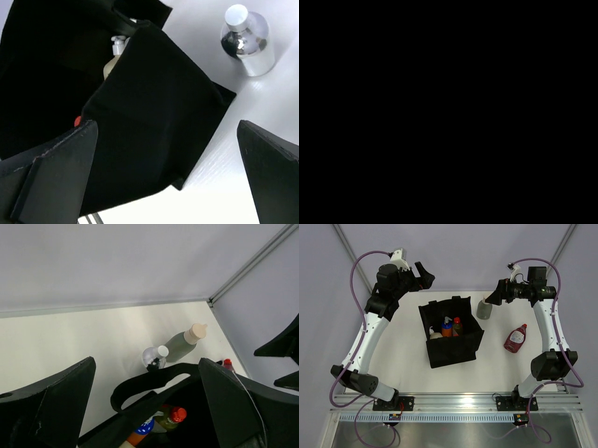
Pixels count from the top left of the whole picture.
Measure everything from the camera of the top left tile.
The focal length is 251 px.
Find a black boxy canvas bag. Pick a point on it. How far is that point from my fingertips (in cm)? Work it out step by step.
Where the fingertips would meet: pixel (166, 126), depth: about 14.9 cm
Black boxy canvas bag: pixel (155, 97), depth: about 27.1 cm
Ahead = object depth - fingertip depth = 27.1 - 14.9 = 12.2 cm
Right of the fingertips: about -1.4 cm
Down from the fingertips: about -1.4 cm
Distance = sqrt(ahead^2 + right^2 + down^2) = sqrt(12.2^2 + (-1.4)^2 + (-1.4)^2) = 12.4 cm
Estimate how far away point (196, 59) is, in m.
0.517
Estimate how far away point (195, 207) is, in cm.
44.7
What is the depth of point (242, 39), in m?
0.344
